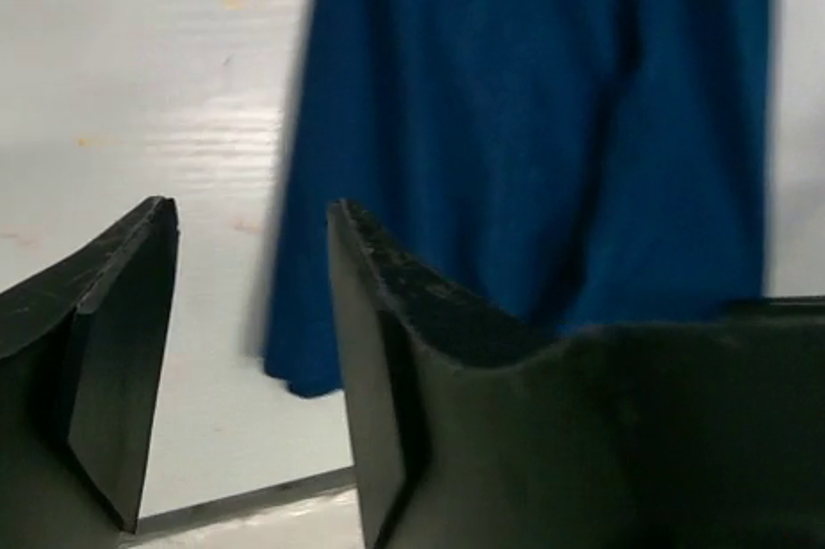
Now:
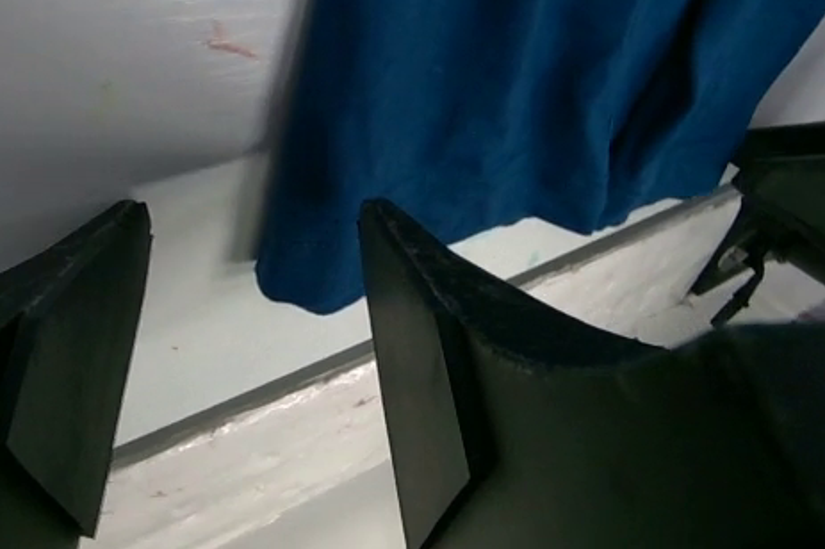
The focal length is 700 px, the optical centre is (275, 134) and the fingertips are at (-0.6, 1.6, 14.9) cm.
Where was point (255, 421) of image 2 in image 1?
[276, 520]
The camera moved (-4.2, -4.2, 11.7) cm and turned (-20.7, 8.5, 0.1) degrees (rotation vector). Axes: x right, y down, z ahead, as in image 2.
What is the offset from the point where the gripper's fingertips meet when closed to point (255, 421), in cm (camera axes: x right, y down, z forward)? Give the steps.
In image 1: (276, 520)
Lens distortion: small
Corrected for the turn = (276, 520) rotated by (20.7, -8.5, -0.1) degrees = (177, 236)
Shift in y = 236 − 421 = -185 px
Pixels from centre = 236 − 134 = 102 px
Depth = (focal length × move down − pixels from centre × move ahead) / shift = (700 × (-4.2) − 102 × 11.7) / (-185) = (-2940 − 1193.4) / (-185) = -4133.4 / (-185) = 22.3 cm
Right of the camera = (x − centre x) × depth / focal length = (255 − 275) × 22.3 / 700 = -0.6 cm
Down from the camera = (y − centre y) × depth / focal length = (421 − 134) × 22.3 / 700 = 9.1 cm
From the fingertips = (right, down, depth) − fingertips = (-0.6, 9.1, 22.3) − (-0.6, 1.6, 14.9) = (0.0, 7.5, 7.4) cm
Would closing now pinch that exact spot? no
